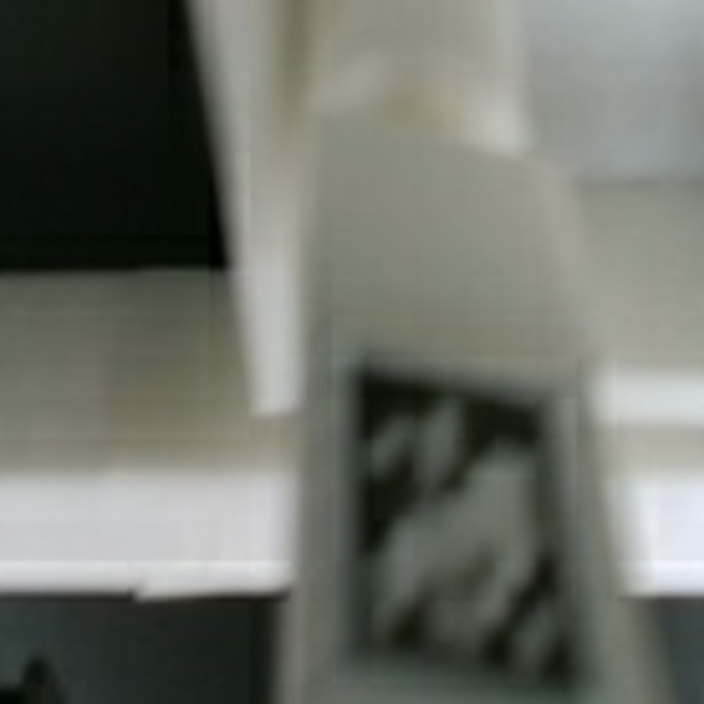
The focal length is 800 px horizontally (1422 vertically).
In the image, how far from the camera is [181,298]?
0.158 metres

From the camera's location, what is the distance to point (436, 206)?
9.9 centimetres

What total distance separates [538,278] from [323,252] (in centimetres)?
2.6

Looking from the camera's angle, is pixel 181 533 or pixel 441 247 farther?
pixel 181 533

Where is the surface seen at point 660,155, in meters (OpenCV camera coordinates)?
(0.054, -0.020, 0.143)

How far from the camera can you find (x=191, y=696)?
0.771 ft

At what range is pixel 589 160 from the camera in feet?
0.473

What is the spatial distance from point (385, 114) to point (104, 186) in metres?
0.069

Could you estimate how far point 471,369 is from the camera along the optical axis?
0.090 m

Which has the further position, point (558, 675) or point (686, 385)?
point (686, 385)

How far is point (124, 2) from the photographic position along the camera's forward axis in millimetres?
135

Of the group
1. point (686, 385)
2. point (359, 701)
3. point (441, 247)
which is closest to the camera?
point (359, 701)

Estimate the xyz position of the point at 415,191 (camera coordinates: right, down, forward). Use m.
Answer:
(0.008, -0.011, 0.100)

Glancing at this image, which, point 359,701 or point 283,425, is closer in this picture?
point 359,701

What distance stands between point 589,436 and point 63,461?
0.094 meters

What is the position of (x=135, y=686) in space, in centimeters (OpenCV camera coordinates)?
(-6.3, 5.4, 23.4)

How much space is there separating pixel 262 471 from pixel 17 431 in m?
0.046

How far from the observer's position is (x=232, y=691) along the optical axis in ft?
0.760

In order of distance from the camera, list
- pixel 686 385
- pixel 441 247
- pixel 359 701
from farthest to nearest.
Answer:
1. pixel 686 385
2. pixel 441 247
3. pixel 359 701

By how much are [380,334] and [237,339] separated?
0.068 metres

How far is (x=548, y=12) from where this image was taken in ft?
0.432

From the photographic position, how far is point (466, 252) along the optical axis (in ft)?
0.318
